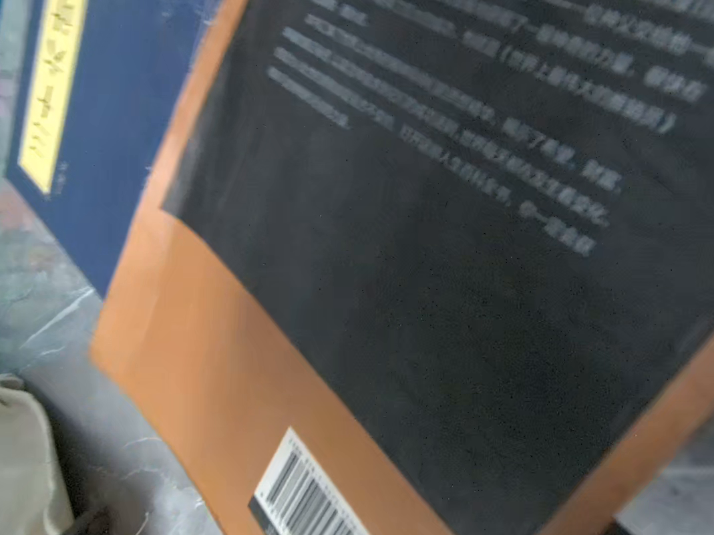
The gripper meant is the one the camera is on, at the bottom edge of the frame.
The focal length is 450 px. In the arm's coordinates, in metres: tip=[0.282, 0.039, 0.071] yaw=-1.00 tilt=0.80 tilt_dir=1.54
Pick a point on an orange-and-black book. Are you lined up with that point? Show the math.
Orange-and-black book: pixel (469, 194)
Spot straight below the gripper: (387, 488)
Error right in the image ≈ 0.018 m
Error up in the image ≈ 0.067 m
Image right, in the arm's axes = (cos(yaw), sin(yaw)) = (cos(-1.00), sin(-1.00)) = (0.540, -0.841)
Image up, in the arm's axes = (-sin(yaw), cos(yaw)) = (0.841, 0.540)
Move = error right × image right + error up × image up = 0.018 × (0.540, -0.841) + 0.067 × (0.841, 0.540) = (0.066, 0.021) m
New position = tip + move = (0.282, 0.039) + (0.066, 0.021) = (0.348, 0.060) m
Length of the move = √(0.066² + 0.021²) = 0.069 m
Lined up (within 0.02 m)? 0.069 ≥ 0.02, so no
